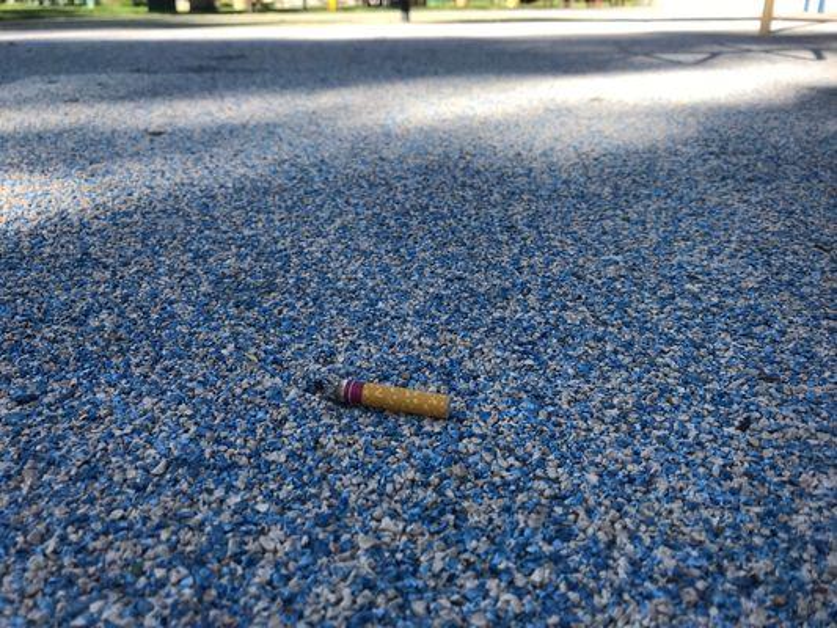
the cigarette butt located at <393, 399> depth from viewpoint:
28 cm.
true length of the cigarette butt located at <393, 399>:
3 cm.
